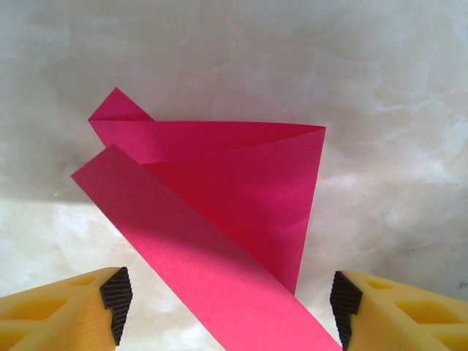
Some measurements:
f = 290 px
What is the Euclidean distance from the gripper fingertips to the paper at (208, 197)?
0.030 metres
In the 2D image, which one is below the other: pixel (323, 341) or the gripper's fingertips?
pixel (323, 341)
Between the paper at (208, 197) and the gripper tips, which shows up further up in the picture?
the paper at (208, 197)
